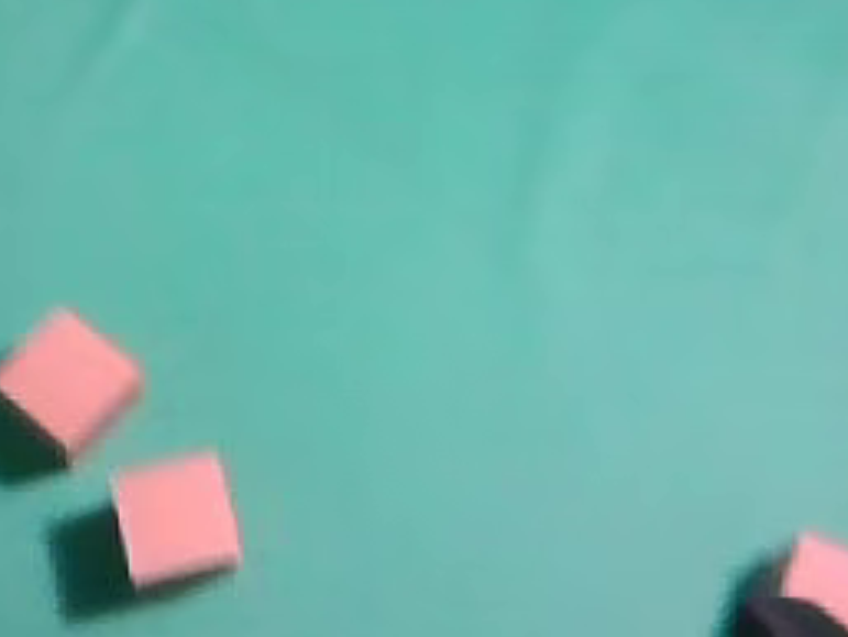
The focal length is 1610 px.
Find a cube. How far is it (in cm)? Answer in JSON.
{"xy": [67, 377], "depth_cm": 45.1}
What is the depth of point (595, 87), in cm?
53.0
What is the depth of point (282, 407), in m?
0.481
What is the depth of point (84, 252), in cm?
49.6
